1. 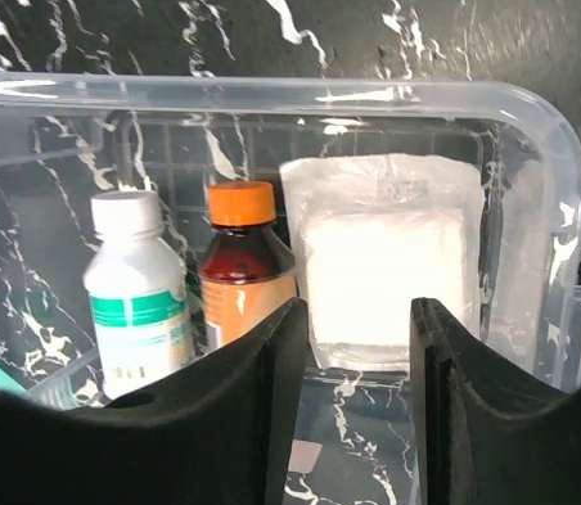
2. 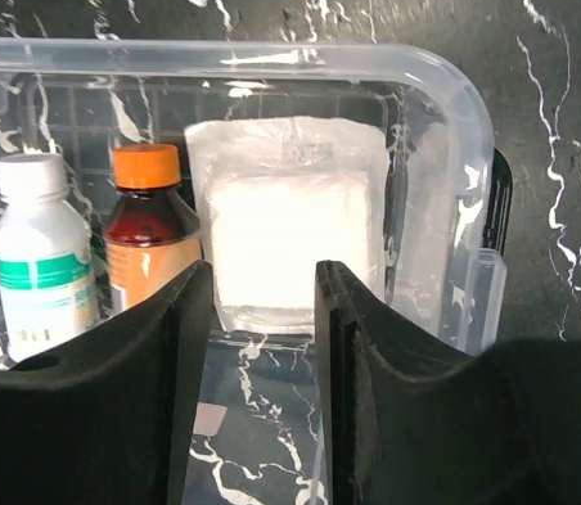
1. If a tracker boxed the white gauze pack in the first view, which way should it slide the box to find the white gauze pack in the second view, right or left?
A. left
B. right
A. left
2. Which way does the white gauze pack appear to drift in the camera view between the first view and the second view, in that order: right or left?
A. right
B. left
B. left
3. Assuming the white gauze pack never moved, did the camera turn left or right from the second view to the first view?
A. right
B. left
B. left
